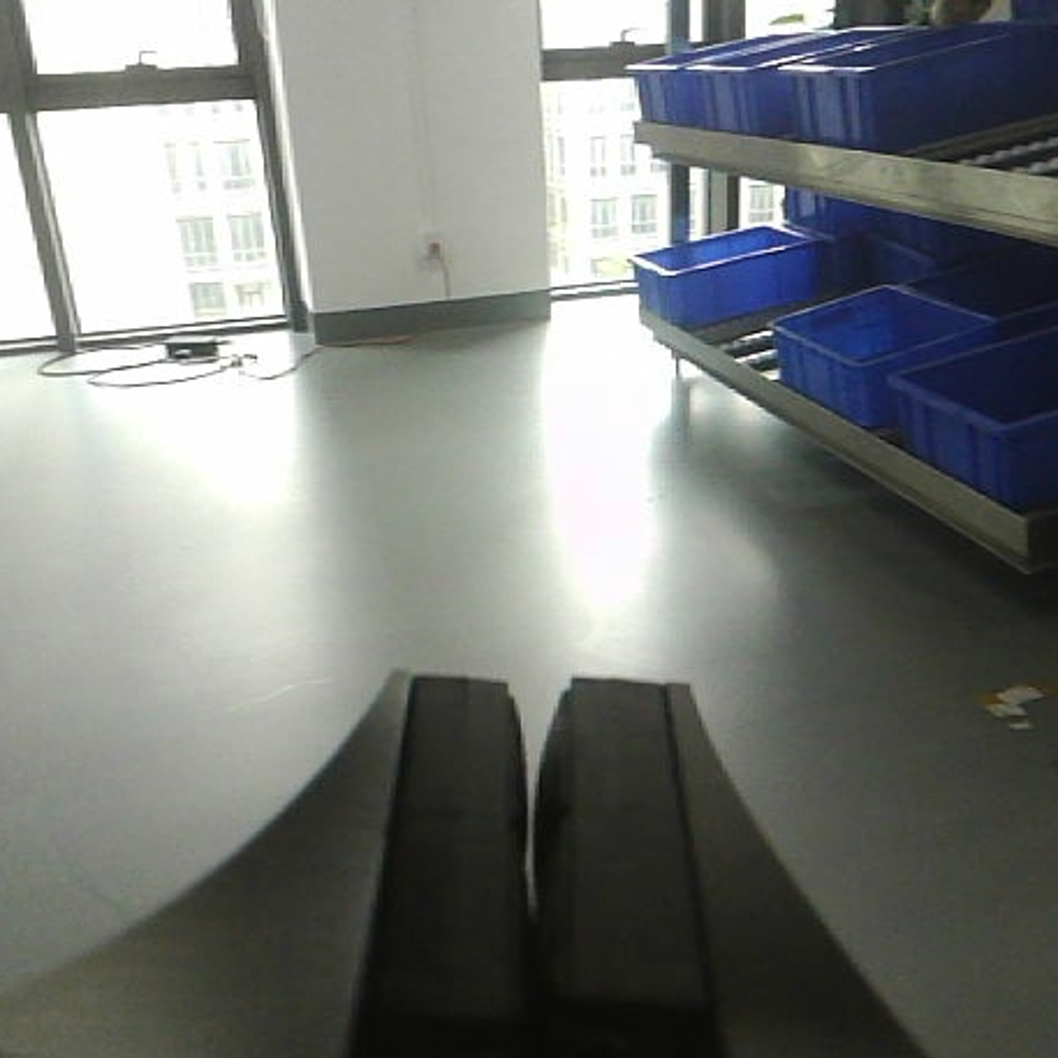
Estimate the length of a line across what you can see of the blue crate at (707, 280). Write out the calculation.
Real span ~ 44.7 cm
Edge pixels: (642, 296), (822, 252)
Span in pixels = sqrt((822 - 642)**2 + (296 - 252)**2) = 185 px
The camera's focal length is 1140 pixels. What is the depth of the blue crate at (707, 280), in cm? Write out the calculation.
Depth = focal length * real span / span in pixels = 1140 * 44.7 / 185 = 275.4 cm
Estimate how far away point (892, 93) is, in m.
1.981
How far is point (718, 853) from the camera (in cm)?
9.2
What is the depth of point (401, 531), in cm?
245.8
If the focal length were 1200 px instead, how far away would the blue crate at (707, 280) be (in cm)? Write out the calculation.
Depth = focal length * real span / span in pixels = 1200 * 44.7 / 185 = 289.9 cm
